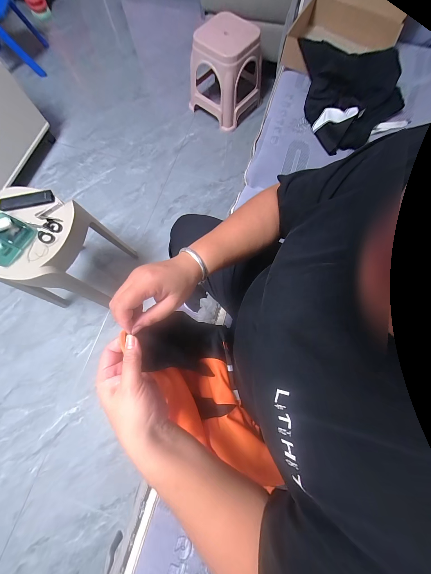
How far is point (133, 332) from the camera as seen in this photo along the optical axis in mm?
279

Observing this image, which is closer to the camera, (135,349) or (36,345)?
(135,349)

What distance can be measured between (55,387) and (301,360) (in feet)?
3.590

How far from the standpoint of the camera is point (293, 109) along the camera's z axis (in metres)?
0.720

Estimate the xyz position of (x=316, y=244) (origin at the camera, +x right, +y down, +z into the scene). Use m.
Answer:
(0.120, -0.050, 0.266)

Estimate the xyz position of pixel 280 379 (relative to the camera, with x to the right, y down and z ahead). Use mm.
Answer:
(72, 103, 250)

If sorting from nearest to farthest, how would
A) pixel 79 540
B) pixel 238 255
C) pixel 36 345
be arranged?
pixel 238 255
pixel 79 540
pixel 36 345

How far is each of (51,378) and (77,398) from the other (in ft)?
0.497

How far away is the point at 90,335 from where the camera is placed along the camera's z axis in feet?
3.257

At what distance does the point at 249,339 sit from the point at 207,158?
126.3 cm

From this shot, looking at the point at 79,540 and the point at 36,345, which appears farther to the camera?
the point at 36,345

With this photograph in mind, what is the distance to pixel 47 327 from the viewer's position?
1015mm

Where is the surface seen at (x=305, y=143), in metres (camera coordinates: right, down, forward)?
(0.282, -0.450, 0.702)

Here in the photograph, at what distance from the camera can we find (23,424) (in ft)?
2.972

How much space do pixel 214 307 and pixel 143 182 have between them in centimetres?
97.9

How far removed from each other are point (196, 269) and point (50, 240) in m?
0.543

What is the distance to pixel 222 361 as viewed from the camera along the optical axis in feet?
1.326

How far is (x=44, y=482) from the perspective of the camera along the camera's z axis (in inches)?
33.12

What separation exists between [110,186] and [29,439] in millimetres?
1241

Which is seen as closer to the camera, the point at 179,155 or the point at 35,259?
the point at 35,259

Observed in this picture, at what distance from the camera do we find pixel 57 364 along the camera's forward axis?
96.5 cm

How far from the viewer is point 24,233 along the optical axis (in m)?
0.621

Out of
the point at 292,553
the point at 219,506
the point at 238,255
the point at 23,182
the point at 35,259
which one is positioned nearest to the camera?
the point at 292,553
